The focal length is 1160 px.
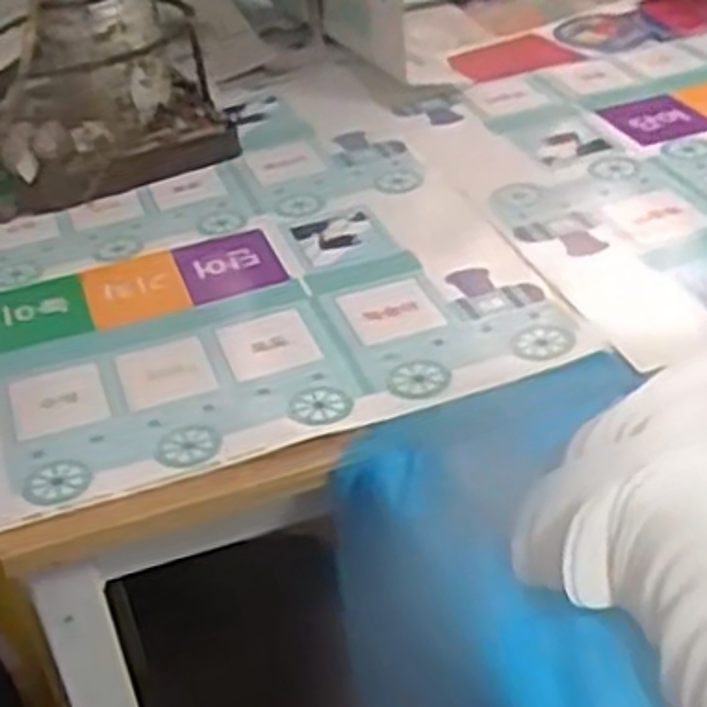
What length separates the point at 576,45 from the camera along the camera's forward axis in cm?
116.5

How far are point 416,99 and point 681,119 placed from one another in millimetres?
235

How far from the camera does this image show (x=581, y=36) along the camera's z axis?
3.905 feet

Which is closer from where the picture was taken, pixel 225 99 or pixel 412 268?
pixel 412 268

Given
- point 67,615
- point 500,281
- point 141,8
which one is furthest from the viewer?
point 141,8

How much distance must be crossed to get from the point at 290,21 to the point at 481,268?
0.512m

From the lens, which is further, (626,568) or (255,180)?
(255,180)

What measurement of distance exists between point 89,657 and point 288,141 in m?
0.494

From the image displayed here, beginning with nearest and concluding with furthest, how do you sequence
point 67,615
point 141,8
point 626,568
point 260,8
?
point 626,568 < point 67,615 < point 141,8 < point 260,8

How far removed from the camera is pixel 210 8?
1178mm

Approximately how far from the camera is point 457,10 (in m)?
1.262

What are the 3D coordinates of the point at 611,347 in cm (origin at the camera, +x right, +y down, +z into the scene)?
(16.2, -0.3, 73.6)

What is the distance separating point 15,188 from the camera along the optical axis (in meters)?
0.937

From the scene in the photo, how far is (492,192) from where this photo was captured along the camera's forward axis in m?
0.914

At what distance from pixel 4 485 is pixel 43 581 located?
0.202ft

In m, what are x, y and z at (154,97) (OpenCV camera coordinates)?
(-0.166, -0.215, 0.965)

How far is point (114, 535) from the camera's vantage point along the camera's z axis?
0.651m

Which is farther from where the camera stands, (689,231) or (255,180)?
(255,180)

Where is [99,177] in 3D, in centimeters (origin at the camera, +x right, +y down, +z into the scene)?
(-20.5, -14.2, 92.5)

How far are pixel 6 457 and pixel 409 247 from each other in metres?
0.342

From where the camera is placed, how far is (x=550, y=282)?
80.4 centimetres

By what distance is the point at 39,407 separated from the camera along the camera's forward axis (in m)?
0.722

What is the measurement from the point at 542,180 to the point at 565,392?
29.4 cm
